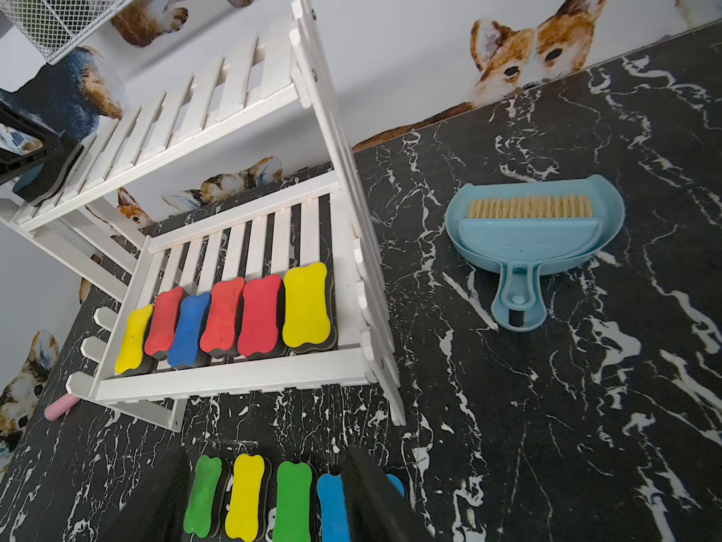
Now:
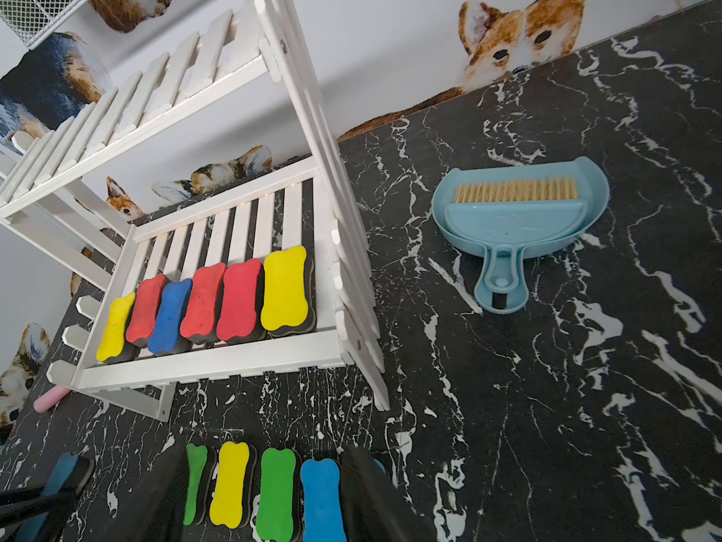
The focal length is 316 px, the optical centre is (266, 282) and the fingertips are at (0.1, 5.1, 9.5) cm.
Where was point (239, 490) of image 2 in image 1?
[254, 503]
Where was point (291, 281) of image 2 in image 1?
[313, 299]
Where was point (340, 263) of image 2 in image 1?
[363, 282]
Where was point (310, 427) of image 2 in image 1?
[325, 441]
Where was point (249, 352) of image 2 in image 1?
[271, 368]
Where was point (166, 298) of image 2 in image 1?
[184, 311]
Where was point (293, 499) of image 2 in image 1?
[310, 513]
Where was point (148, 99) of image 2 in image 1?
[176, 120]
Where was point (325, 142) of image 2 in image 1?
[346, 162]
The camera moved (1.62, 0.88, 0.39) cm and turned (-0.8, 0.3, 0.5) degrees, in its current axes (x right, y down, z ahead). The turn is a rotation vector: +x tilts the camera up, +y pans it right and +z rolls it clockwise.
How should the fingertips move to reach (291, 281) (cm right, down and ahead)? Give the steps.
Match in image 1: (313, 299)
Lens distortion: small
Without the rotation = (313, 299) rotated by (0.8, -0.3, -0.5) degrees = (311, 294)
Disparity in x = 311 - 291 = 20 px
Pixels from centre = 311 - 266 = 45 px
Depth = (focal length * move right - pixels from centre * move ahead) / disparity = (316 * 1.62 - 45 * 0.39) / 20 = (511.92 - 17.55) / 20 = 494.37 / 20 = 24.7 cm
Right of the camera = (x - centre x) * depth / focal length = (291 - 266) * 24.7 / 316 = 2.0 cm
Down from the camera = (y - centre y) * depth / focal length = (281 - 282) * 24.7 / 316 = -0.1 cm
Offset = (right, down, depth) - fingertips = (2.0, -0.1, 24.7) - (0.1, 5.1, 9.5) = (1.9, -5.2, 15.2) cm
Between the fingers? no
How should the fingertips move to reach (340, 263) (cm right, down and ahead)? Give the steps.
Match in image 1: (363, 282)
Lens distortion: small
Without the rotation = (363, 282) rotated by (0.8, -0.3, -0.5) degrees = (361, 277)
Disparity in x = 361 - 340 = 21 px
Pixels from centre = 361 - 266 = 95 px
Depth = (focal length * move right - pixels from centre * move ahead) / disparity = (316 * 1.62 - 95 * 0.39) / 21 = (511.92 - 37.05) / 21 = 474.87 / 21 = 22.6 cm
Right of the camera = (x - centre x) * depth / focal length = (340 - 266) * 22.6 / 316 = 5.3 cm
Down from the camera = (y - centre y) * depth / focal length = (263 - 282) * 22.6 / 316 = -1.4 cm
Offset = (right, down, depth) - fingertips = (5.3, -1.4, 22.6) - (0.1, 5.1, 9.5) = (5.2, -6.5, 13.1) cm
Between the fingers? no
